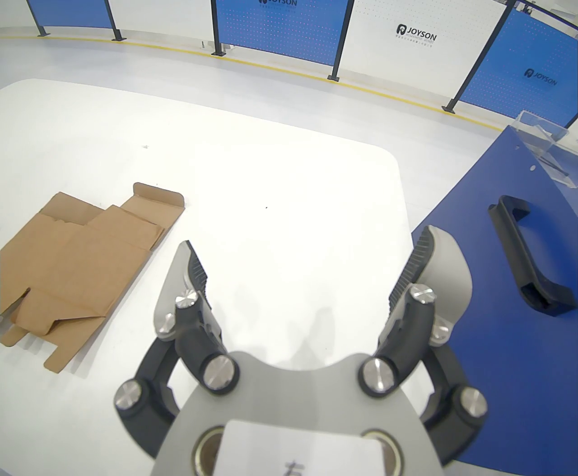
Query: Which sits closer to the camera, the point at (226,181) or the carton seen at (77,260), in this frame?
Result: The carton seen at (77,260) is nearer.
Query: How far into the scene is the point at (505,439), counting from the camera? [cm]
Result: 16.5 centimetres or so.
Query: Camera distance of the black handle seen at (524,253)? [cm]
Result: The black handle seen at (524,253) sits about 20.1 centimetres away.
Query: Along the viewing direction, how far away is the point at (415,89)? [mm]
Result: 2517 millimetres from the camera.
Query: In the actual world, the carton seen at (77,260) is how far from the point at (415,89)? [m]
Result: approx 3.305 metres
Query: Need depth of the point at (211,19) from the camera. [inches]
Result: Roughly 95.9 inches from the viewpoint.
